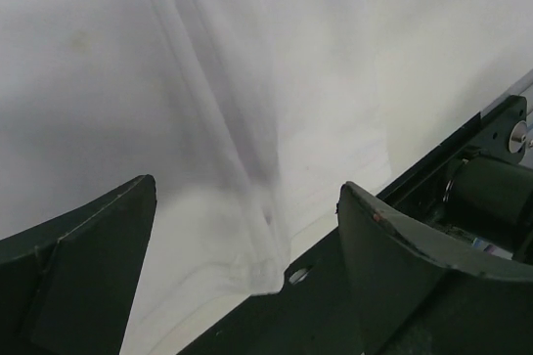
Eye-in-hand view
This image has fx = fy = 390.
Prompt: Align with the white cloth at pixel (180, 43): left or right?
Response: left

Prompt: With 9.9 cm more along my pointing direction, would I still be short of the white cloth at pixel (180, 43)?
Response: No.

